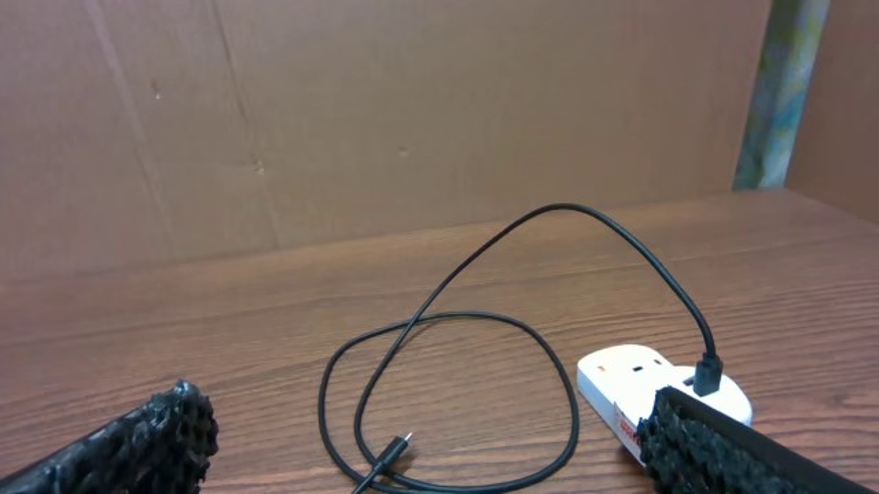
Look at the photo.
(1) Ignoring left-right and up-down, how far ahead of the fingers along the gripper's axis is the black plug located at (x=709, y=368)? No need to be exact. Write numbers in words.
Solution: Twelve centimetres.
